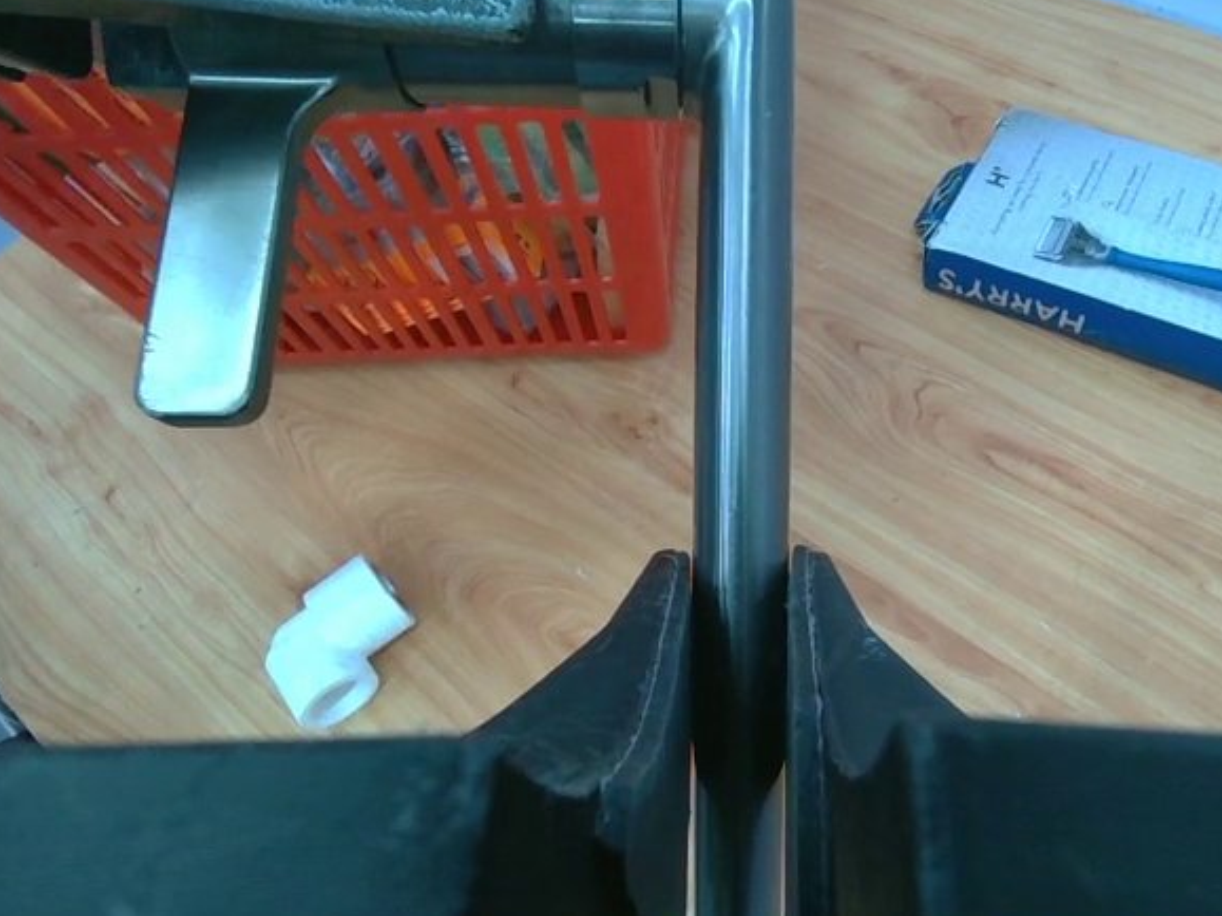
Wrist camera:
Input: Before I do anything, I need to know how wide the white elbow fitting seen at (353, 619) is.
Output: The estimated width of the white elbow fitting seen at (353, 619) is 5.8 cm.
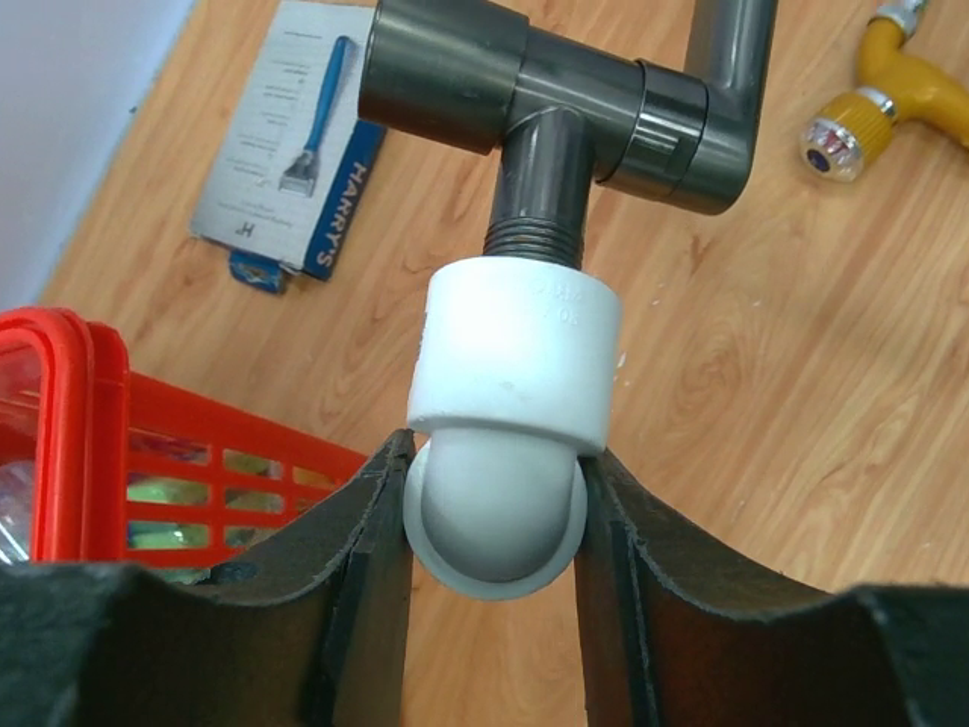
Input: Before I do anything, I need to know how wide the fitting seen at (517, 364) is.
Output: The estimated width of the fitting seen at (517, 364) is 3.5 cm.
